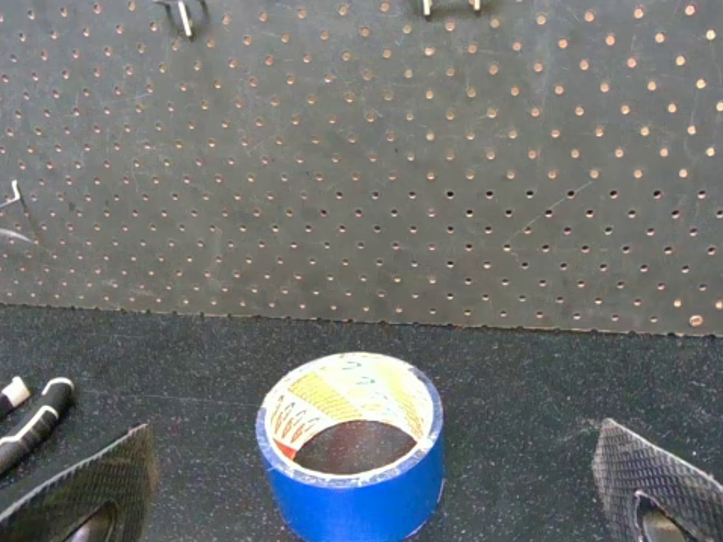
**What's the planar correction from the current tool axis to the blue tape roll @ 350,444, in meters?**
Left 0.018 meters, then down 0.149 meters

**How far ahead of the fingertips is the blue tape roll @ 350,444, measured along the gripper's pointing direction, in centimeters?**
13.5 centimeters

